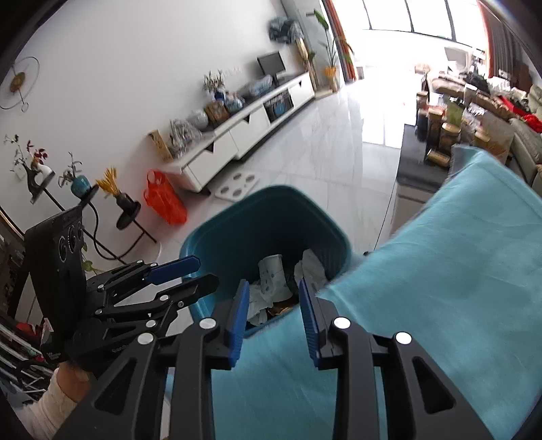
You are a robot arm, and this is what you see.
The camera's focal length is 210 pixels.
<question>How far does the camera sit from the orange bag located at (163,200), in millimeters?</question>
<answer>1301</answer>
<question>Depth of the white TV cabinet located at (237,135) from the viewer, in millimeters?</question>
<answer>1547</answer>
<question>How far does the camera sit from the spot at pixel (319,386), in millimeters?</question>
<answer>98</answer>
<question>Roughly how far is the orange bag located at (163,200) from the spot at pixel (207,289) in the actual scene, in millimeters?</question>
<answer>1375</answer>
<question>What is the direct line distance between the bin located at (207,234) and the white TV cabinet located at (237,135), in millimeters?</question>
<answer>1490</answer>
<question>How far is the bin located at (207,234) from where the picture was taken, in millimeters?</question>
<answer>308</answer>
